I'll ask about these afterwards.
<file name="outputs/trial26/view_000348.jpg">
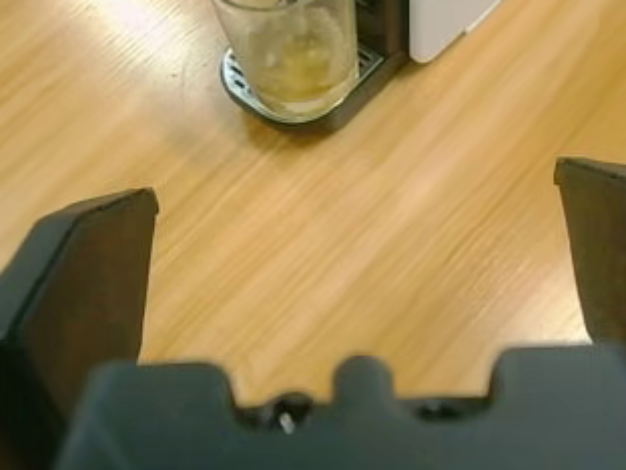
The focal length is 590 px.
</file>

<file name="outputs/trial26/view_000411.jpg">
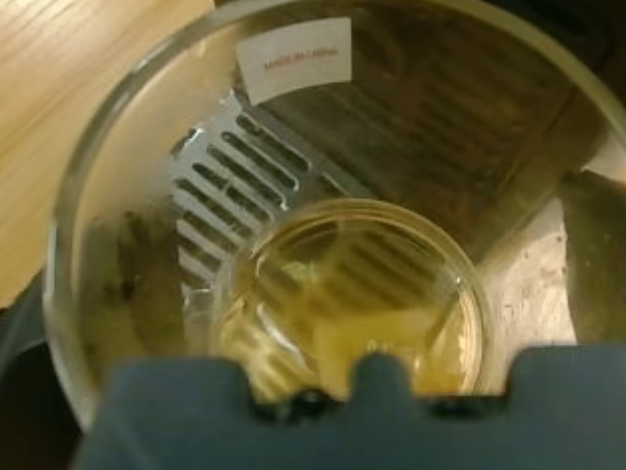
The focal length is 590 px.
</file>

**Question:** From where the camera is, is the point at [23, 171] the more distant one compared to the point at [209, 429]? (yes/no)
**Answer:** Yes.

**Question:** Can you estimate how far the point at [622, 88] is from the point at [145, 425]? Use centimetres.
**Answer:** 7.5

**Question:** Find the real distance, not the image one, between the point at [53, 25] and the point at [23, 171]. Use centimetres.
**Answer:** 5.4

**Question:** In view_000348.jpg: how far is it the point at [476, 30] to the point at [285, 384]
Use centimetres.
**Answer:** 25.0

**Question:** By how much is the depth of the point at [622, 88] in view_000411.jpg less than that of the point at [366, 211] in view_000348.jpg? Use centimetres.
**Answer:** 25.3

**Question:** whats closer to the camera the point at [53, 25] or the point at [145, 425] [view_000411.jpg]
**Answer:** point at [145, 425]

